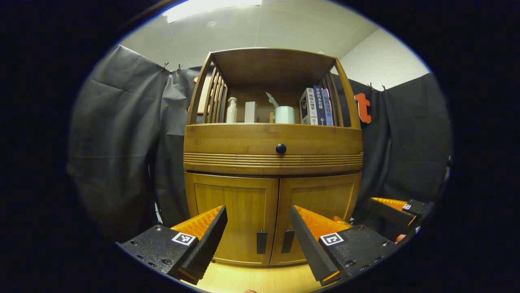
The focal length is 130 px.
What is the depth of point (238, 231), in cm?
31.9
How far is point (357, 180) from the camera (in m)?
0.30
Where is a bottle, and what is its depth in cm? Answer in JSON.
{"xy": [232, 109], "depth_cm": 53.9}
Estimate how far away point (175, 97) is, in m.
0.67
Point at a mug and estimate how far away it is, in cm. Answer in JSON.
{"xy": [284, 112], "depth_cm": 45.4}
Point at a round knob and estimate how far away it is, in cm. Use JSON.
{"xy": [280, 147], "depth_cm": 30.3}
